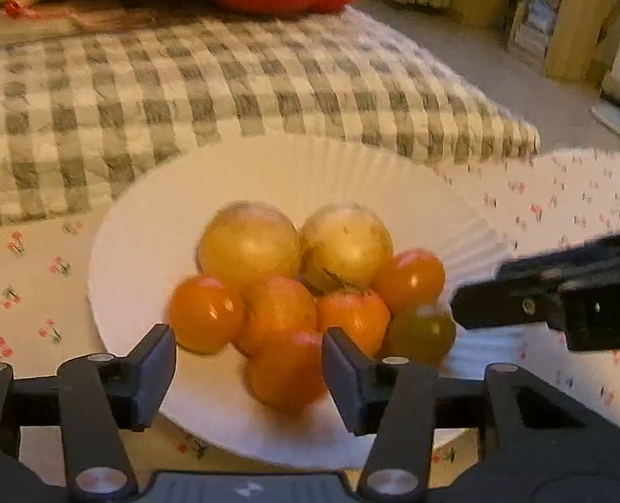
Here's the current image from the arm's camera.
closer to viewer the spot at [471, 188] vs the spot at [504, 81]: the spot at [471, 188]
closer to viewer the spot at [103, 294] vs the spot at [344, 212]: the spot at [103, 294]
closer to viewer the spot at [248, 206] vs the spot at [347, 36]: the spot at [248, 206]
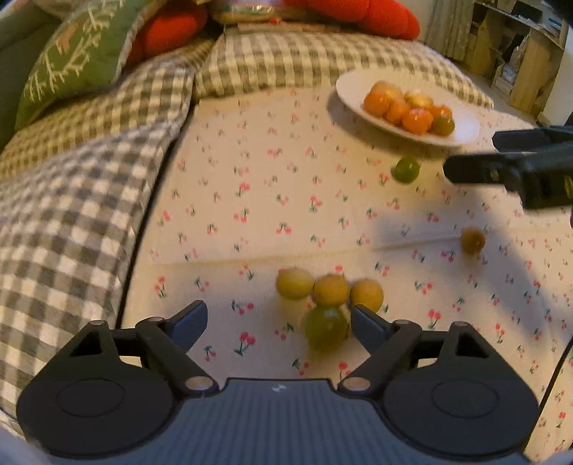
closer to viewer the spot at [293, 382] vs the spot at [193, 153]: the spot at [293, 382]
closer to viewer the spot at [365, 294] vs the spot at [86, 166]: the spot at [365, 294]
closer to viewer the spot at [369, 236] vs the spot at [316, 109]: the spot at [369, 236]
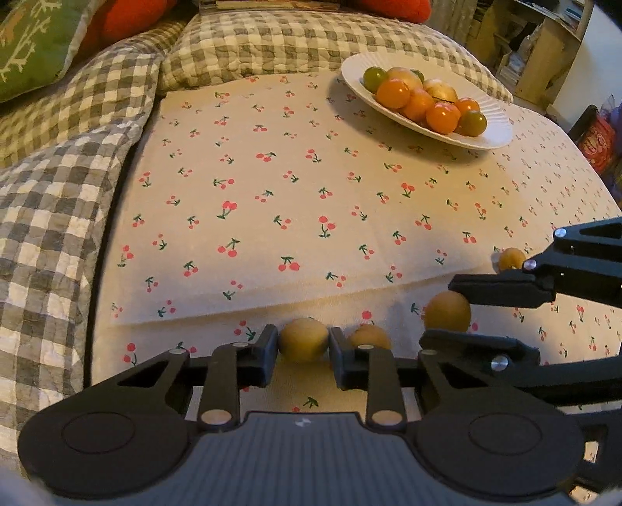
closer to viewer the spot at [313, 99] vs the spot at [483, 225]: the spot at [483, 225]
closer to viewer the spot at [330, 36] vs the spot at [410, 291]: the spot at [410, 291]
closer to viewer the spot at [114, 275] vs the spot at [478, 49]: the spot at [114, 275]
